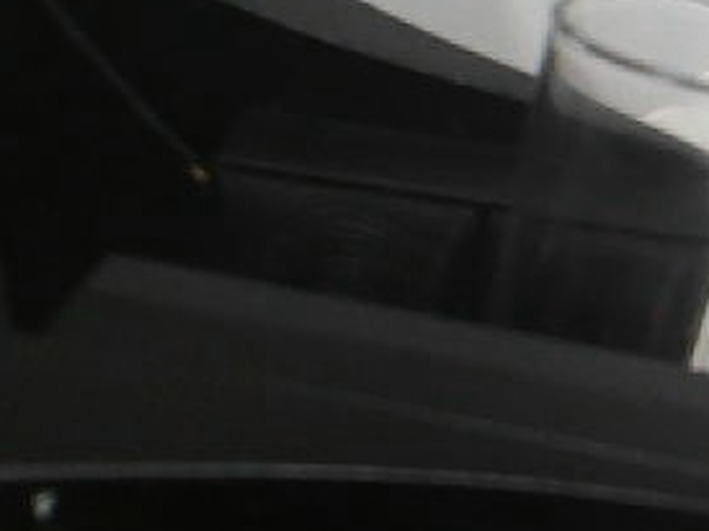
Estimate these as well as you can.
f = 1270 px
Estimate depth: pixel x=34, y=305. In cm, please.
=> Approx. 17.0 cm.
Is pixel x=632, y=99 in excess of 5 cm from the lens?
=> Yes.
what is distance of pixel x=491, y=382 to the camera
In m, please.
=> Approx. 0.085 m.
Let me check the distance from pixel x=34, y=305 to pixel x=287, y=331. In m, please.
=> Approx. 0.090 m.
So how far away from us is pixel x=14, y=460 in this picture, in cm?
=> Approx. 7.3 cm.
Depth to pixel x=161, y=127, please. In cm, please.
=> Approx. 14.9 cm.
